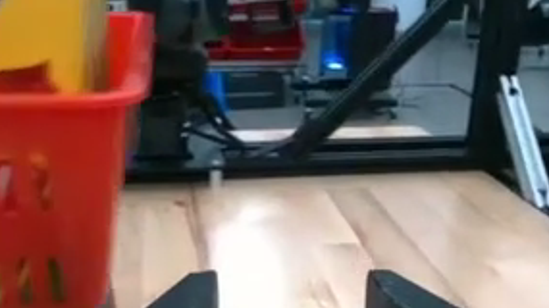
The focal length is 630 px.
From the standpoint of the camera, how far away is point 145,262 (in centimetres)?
49.2

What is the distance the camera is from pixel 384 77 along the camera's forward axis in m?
0.674

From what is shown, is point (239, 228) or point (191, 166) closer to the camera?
point (239, 228)

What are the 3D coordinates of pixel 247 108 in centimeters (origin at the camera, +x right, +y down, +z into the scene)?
(-16.6, -26.4, 374.0)

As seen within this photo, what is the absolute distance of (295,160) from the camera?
2.261ft

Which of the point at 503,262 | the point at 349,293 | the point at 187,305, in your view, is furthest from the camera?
the point at 503,262

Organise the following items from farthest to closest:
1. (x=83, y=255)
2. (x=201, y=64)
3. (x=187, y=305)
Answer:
(x=201, y=64)
(x=83, y=255)
(x=187, y=305)

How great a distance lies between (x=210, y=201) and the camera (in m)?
0.620

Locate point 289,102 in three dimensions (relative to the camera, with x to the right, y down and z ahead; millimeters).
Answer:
(93, -323, 4072)

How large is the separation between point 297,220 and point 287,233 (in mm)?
31

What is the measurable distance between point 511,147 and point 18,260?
61.9cm

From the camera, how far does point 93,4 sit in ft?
0.445

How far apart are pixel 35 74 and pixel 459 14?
0.605m

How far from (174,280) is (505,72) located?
43.2 cm

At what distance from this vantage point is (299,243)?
1.754 feet

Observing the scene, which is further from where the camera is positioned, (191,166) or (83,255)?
(191,166)

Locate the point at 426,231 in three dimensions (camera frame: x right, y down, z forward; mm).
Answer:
(135, 71, 564)

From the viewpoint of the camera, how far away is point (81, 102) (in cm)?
11.7

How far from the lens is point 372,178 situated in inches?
27.24

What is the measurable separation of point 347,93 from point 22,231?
1.883 ft

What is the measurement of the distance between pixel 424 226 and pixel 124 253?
0.269 m

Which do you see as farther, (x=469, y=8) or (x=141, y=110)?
(x=469, y=8)

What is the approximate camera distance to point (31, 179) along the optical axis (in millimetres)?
123
